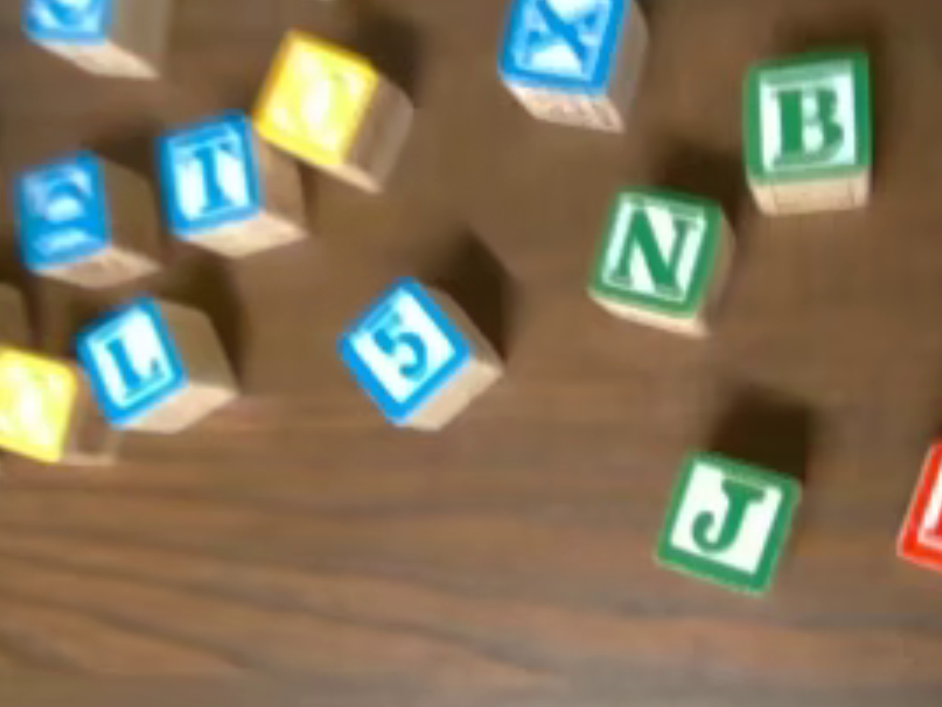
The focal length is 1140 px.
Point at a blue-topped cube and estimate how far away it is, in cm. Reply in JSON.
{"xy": [421, 358], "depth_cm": 31.3}
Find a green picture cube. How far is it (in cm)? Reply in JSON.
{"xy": [730, 512], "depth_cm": 28.8}
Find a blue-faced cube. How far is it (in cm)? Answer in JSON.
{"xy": [576, 43], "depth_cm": 29.9}
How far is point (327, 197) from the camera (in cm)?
35.4
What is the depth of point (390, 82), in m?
0.348
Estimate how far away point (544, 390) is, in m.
0.334
